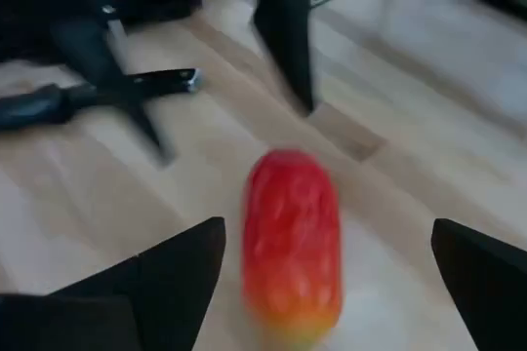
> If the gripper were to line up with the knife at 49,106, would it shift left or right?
left
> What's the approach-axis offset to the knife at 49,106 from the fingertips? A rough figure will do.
about 14 centimetres
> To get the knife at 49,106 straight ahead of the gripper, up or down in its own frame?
up
